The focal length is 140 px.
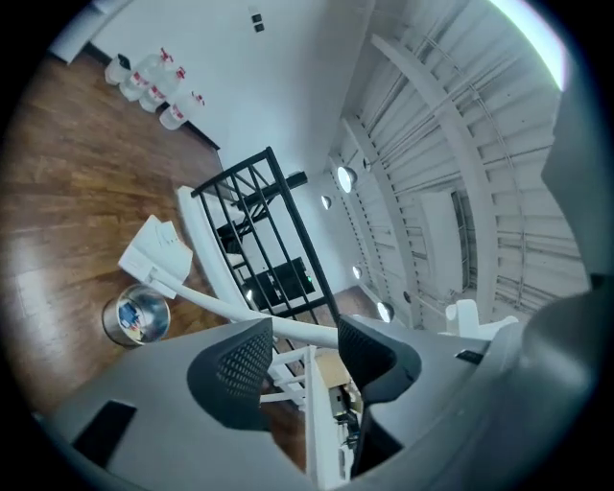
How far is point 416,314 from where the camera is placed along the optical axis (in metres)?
2.806

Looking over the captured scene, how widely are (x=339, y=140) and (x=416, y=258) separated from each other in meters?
3.428

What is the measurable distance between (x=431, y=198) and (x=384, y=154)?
1.455m

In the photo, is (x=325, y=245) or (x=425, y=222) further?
(x=325, y=245)

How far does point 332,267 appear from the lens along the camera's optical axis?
17.255 feet

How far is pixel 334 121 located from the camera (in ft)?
8.217

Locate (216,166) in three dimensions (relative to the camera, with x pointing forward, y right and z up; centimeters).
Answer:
(208.3, -154.9, 131.6)

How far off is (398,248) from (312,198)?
3300 mm

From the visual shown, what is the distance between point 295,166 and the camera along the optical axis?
4.115 meters

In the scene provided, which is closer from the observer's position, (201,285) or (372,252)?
(201,285)

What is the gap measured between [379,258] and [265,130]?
4.670 metres

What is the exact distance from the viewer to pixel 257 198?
1.987 metres

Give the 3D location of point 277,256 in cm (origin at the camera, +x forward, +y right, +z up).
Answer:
(534.4, -107.7, -52.6)

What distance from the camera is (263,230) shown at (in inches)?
209.53

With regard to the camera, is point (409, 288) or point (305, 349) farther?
point (409, 288)

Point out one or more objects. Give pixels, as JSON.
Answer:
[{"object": "can", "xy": [135, 317]}, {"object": "handle", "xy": [222, 306]}]

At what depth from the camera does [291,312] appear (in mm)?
1264

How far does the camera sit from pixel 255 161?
3.709 ft
